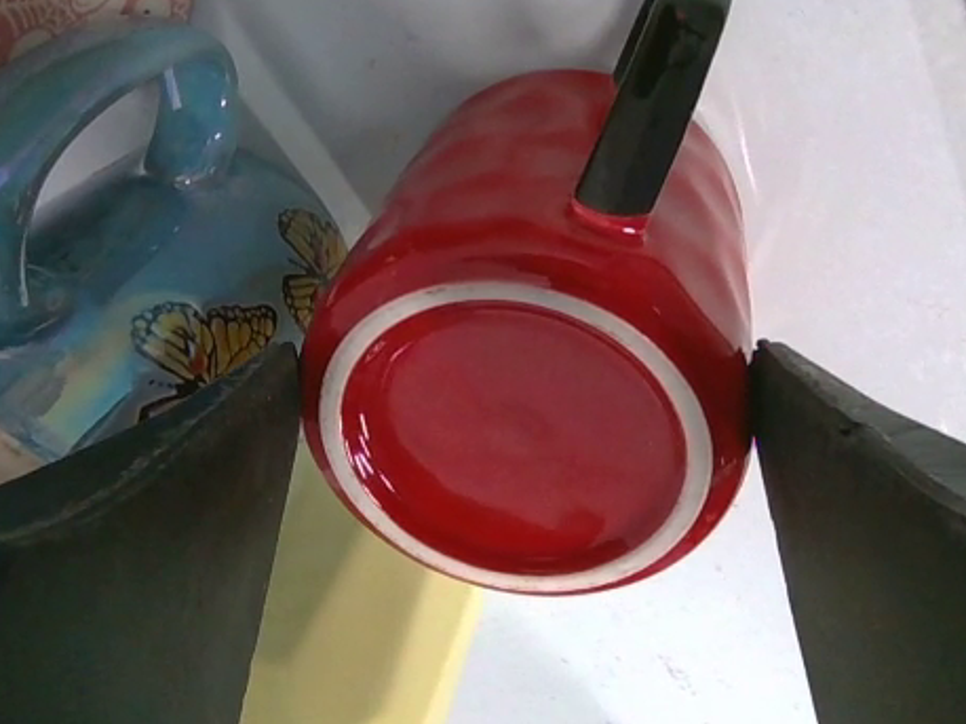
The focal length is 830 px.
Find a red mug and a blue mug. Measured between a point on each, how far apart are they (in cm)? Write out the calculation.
Red mug: at (526, 349), depth ≈ 13.3 cm
Blue mug: at (39, 334), depth ≈ 14.1 cm
Gap in the image plane ≈ 8.4 cm
Depth gap = 14.1 − 13.3 = 0.8 cm
Total distance = √(gap in the image plane² + depth gap²) = √(8.4² + 0.8²) = 8.4 cm
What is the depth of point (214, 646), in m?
0.107
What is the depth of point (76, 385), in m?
0.141
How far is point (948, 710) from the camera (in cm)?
8.0
